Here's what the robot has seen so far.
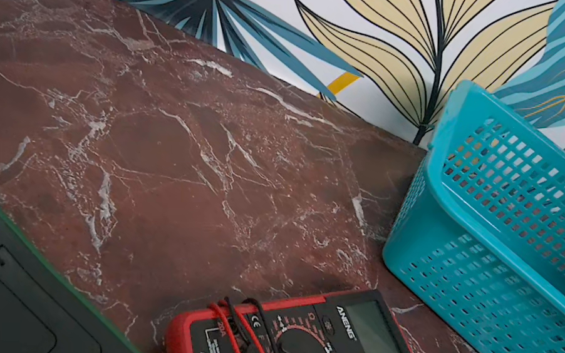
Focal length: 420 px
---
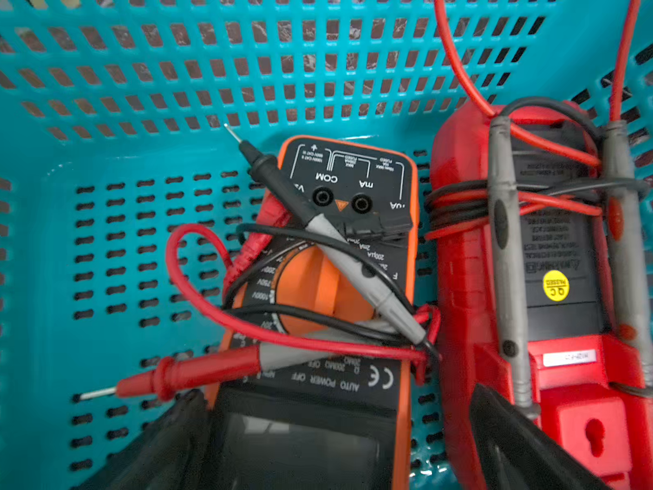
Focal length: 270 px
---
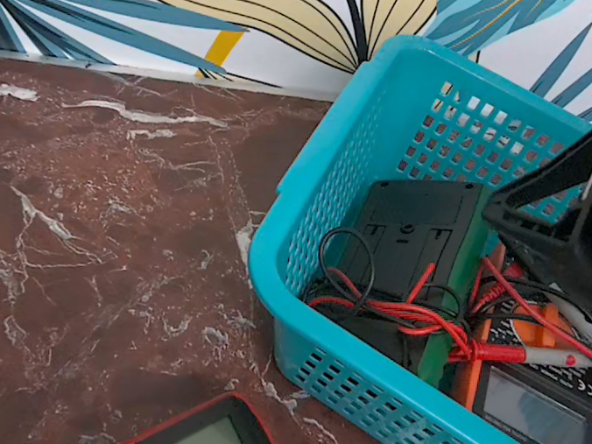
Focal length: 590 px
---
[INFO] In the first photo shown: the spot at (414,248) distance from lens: 39.4 cm.
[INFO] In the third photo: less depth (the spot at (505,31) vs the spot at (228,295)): The spot at (228,295).
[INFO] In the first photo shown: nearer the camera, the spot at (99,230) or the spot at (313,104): The spot at (99,230).
